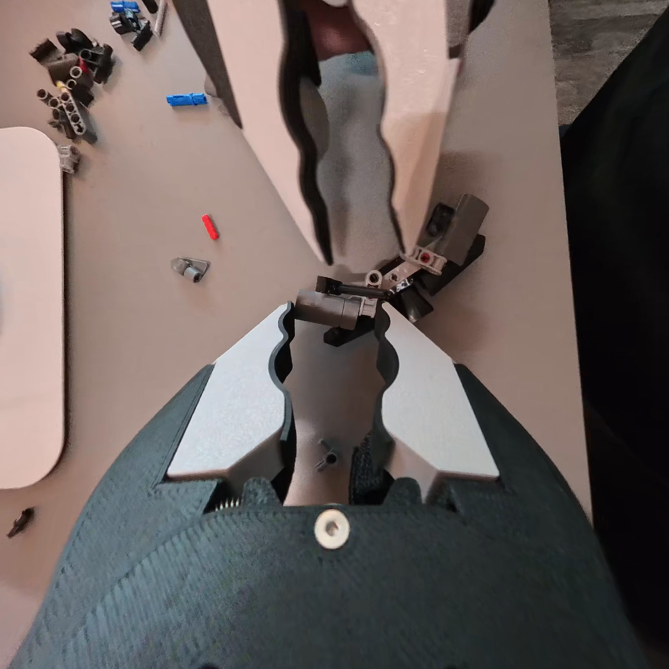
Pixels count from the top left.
What distance is the point at (93, 1) from the camera at?
Roughly 18.7 cm.
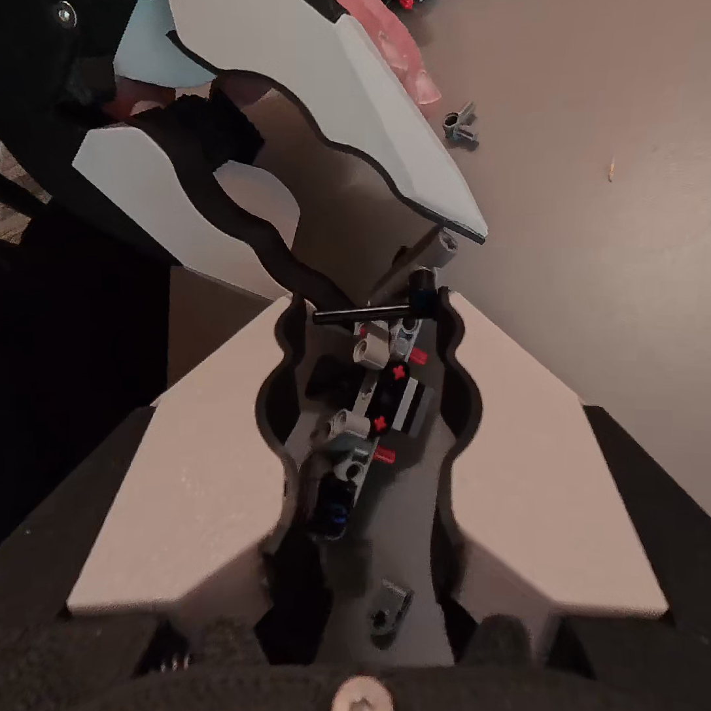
What distance is the point at (331, 411) from the camera at?
Roughly 18.4 cm.
